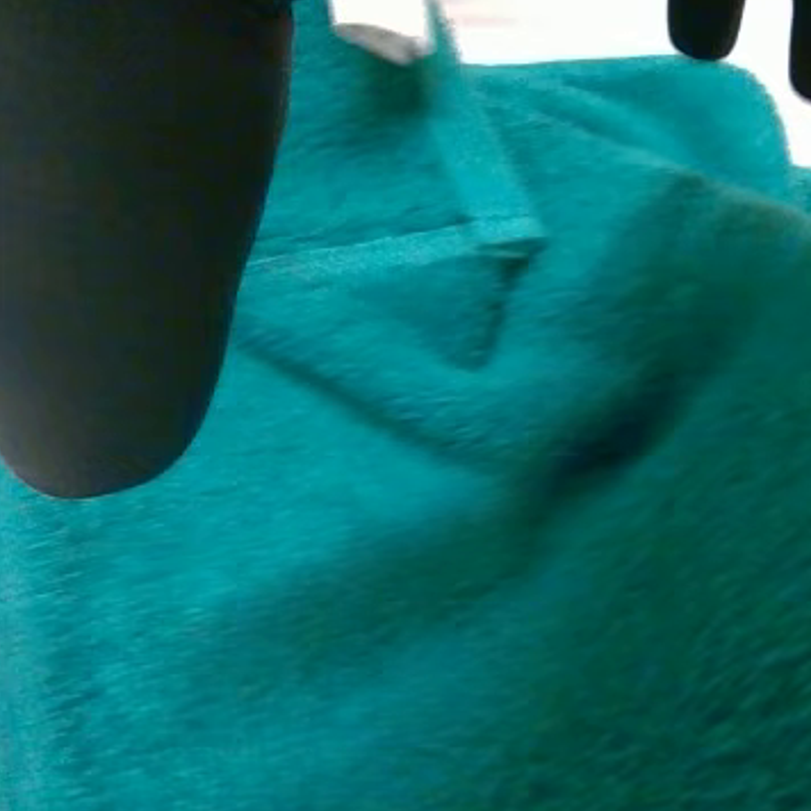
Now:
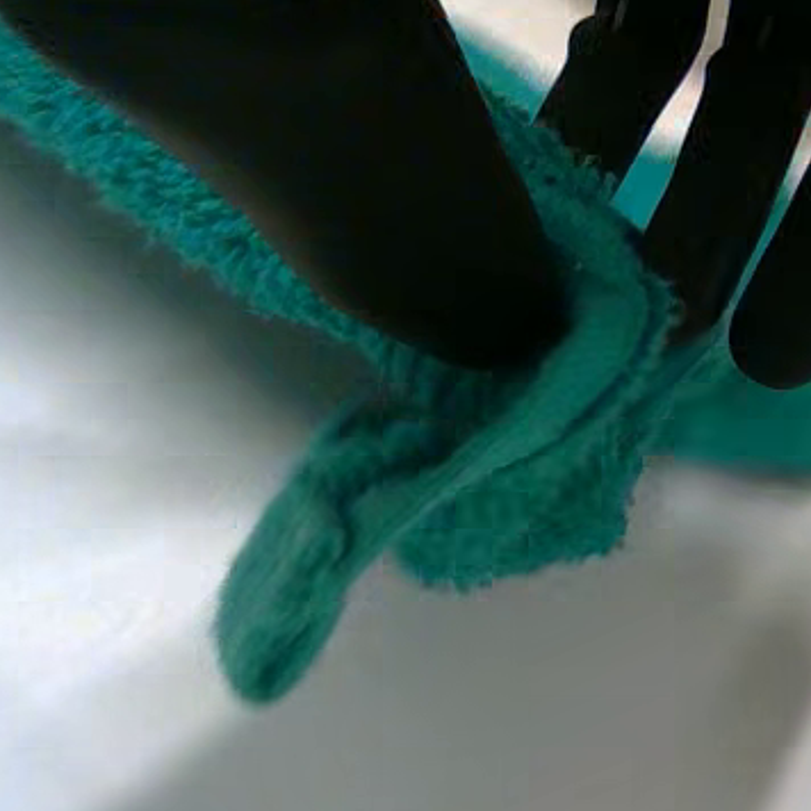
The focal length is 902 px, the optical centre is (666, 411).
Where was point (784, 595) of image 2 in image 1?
out of view
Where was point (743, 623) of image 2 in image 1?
out of view
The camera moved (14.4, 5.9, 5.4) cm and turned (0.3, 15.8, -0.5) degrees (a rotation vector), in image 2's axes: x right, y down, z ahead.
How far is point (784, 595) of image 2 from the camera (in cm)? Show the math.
Same point in image 1: out of view, so can't triangulate
Depth ≈ 20.3 cm
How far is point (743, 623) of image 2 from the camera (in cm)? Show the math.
Same point in image 1: out of view, so can't triangulate
Depth ≈ 19.0 cm
